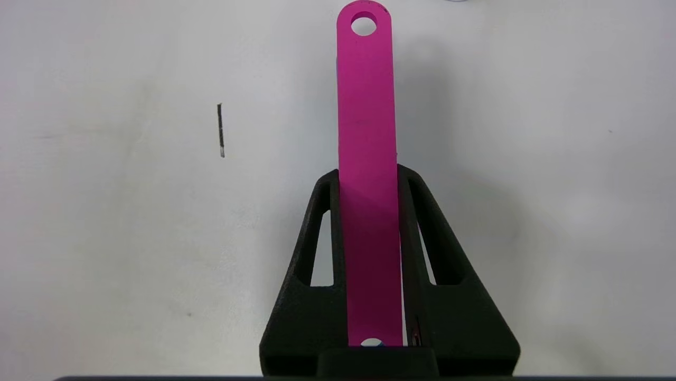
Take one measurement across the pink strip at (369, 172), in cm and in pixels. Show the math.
Physical size ~ 2.1 cm
Edge pixels: (338, 174), (397, 172)
Apparent size = sqrt((397 - 338)**2 + (174 - 172)**2) = 59 px
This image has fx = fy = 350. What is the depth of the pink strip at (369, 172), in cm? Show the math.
Distance from the camera = focal length * physical size / apparent size = 350 * 2.1 / 59 = 12.5 cm
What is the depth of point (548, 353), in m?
0.14
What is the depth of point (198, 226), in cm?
15.2
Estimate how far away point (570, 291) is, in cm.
14.2
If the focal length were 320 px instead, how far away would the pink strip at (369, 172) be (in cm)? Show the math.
Distance from the camera = focal length * physical size / apparent size = 320 * 2.1 / 59 = 11.4 cm
